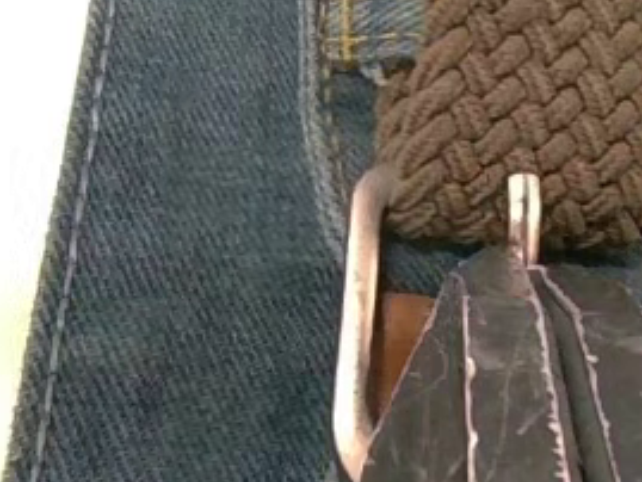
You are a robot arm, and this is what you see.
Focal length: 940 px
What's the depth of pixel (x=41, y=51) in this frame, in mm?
Estimated at 135 mm.

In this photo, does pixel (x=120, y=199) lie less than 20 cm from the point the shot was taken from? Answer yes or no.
Yes.

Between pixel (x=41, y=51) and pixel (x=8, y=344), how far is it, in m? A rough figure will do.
I get 0.04 m.

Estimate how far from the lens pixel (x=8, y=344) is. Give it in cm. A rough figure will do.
11 cm, roughly.

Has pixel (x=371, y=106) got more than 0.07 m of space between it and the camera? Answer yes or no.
Yes.

